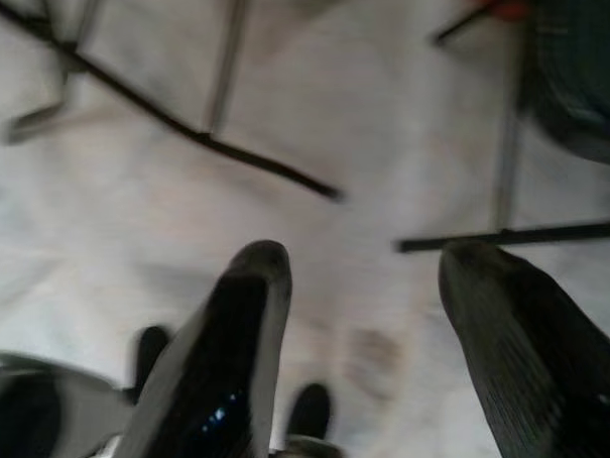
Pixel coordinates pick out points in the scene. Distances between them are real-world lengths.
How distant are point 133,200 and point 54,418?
0.503 meters

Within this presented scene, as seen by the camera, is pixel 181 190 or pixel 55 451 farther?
pixel 181 190

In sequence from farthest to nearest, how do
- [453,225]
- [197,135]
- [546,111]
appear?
[453,225] → [197,135] → [546,111]

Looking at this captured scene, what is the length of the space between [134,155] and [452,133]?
1.981 ft

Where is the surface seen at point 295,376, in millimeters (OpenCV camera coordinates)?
(-14, 239, 661)

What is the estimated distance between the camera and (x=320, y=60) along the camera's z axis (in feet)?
2.648

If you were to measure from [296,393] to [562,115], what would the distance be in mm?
538

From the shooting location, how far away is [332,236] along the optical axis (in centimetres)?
74.2

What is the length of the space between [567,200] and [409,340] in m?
0.398

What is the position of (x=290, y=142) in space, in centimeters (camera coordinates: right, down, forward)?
(-2.7, -16.3, 77.9)

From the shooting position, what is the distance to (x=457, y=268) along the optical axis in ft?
0.294

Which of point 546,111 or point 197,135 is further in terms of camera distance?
point 197,135

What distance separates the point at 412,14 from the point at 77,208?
2.476 ft

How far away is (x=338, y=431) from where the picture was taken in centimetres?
64.1

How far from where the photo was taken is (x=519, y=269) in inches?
2.91

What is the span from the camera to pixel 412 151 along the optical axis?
0.772m

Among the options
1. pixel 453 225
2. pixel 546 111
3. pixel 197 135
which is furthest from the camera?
pixel 453 225

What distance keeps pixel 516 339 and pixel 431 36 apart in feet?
2.865

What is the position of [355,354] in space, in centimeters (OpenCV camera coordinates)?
(8.2, 20.5, 66.7)

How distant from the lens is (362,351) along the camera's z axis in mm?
668

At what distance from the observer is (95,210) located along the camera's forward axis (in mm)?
758

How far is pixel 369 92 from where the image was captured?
0.793m

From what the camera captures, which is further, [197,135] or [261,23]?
[261,23]
